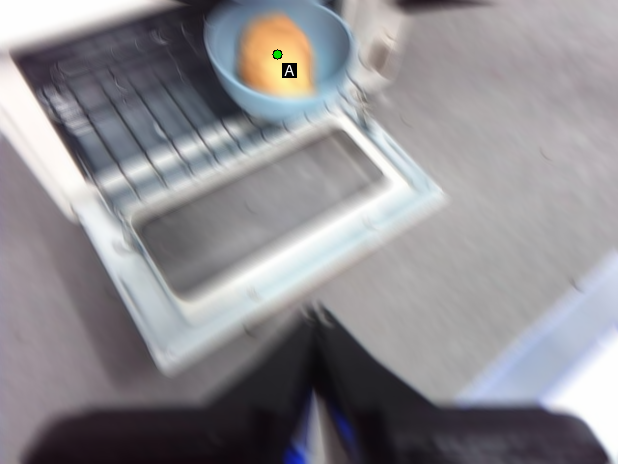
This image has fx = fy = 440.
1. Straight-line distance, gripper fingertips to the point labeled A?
28.5 cm
